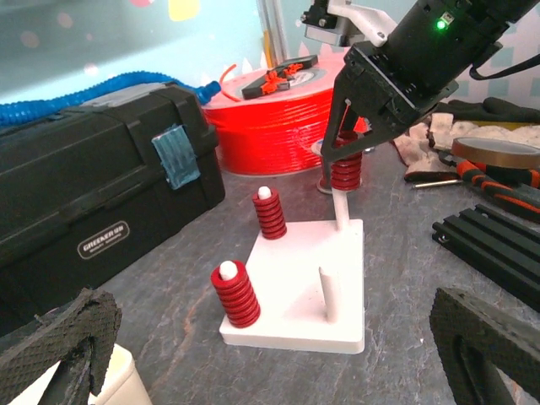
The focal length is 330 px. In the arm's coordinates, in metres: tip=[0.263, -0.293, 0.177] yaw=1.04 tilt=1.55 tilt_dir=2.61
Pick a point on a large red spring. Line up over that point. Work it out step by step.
Large red spring: pixel (346, 169)
Where the gripper would land: below the image
Gap right in the image: about 0.053 m
Gap up in the image: about 0.220 m
Image right, in the arm's axes = (cos(yaw), sin(yaw)) = (cos(1.04), sin(1.04)) = (0.506, 0.862)
Image up, in the arm's axes = (-sin(yaw), cos(yaw)) = (-0.862, 0.506)
Move = gap right * image right + gap up * image up = 0.053 * (0.506, 0.862) + 0.220 * (-0.862, 0.506) = (-0.163, 0.157) m
Goal = tip + move = (0.263, -0.293) + (-0.163, 0.157) = (0.100, -0.136) m
Length of the move = sqrt((-0.163)^2 + 0.157^2) = 0.226 m
Lined up before moving (within 0.02 m)? 0.226 >= 0.02, so no
